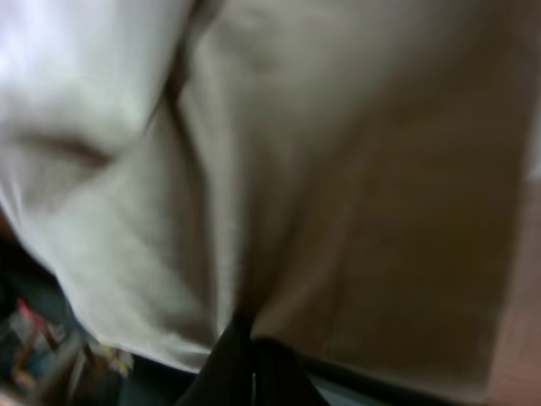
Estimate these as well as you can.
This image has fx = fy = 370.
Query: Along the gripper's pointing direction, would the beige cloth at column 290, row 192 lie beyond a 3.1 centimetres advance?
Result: yes
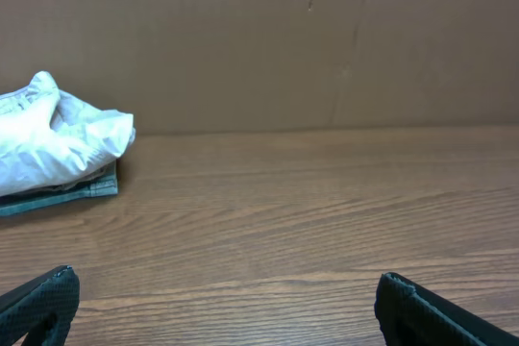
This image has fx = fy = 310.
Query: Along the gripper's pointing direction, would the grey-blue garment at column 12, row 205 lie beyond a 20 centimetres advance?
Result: yes
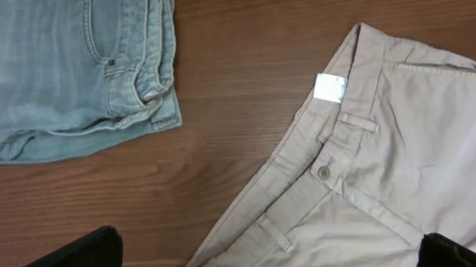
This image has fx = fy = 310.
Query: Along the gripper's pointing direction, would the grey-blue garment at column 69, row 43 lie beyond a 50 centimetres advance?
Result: no
